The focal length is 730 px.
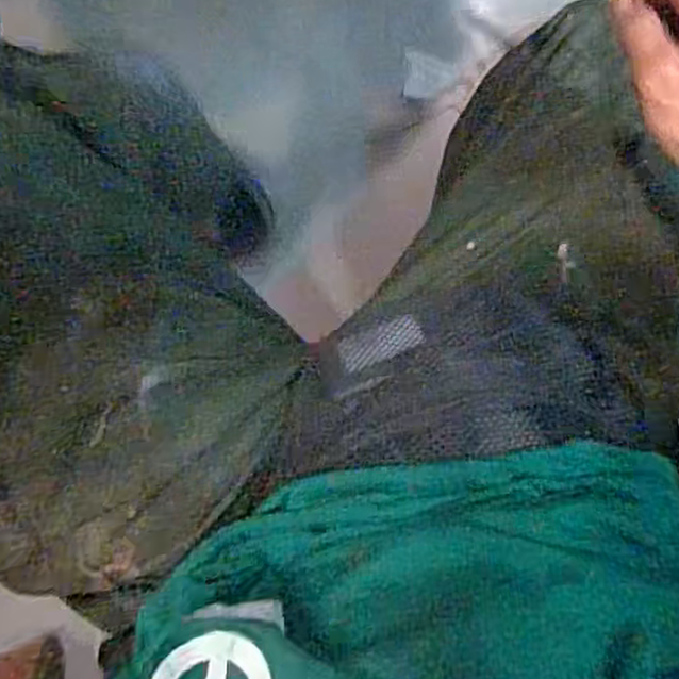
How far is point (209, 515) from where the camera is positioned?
42.7 centimetres

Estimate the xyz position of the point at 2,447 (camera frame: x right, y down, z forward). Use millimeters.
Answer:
(-149, 44, 368)

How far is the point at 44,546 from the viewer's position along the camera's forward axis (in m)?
0.399

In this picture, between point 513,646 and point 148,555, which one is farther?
point 148,555

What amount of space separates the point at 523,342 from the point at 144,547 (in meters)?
0.235

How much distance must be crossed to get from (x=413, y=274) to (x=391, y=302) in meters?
0.026

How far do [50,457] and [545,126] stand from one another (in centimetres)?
38.0

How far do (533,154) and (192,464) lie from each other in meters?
0.303

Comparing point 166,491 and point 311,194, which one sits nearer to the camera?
point 166,491

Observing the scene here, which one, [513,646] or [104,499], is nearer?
[513,646]

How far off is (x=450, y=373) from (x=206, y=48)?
456mm

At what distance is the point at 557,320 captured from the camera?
0.456 metres

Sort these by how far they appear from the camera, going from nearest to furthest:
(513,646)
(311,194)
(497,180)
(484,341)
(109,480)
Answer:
(513,646) < (109,480) < (484,341) < (497,180) < (311,194)

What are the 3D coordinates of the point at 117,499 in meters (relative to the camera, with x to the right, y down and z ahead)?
(-0.107, 0.074, 0.403)

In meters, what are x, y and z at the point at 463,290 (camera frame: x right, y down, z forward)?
(0.079, -0.033, 0.460)

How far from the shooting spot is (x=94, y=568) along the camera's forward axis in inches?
16.11

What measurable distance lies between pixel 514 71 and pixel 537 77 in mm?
25

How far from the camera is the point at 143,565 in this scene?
1.366 feet

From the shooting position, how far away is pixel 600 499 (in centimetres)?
38.2

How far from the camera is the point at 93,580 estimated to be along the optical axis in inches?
16.19

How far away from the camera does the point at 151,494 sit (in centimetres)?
41.1

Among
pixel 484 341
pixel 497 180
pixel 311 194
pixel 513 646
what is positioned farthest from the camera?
pixel 311 194

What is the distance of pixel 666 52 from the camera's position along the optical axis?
337 millimetres
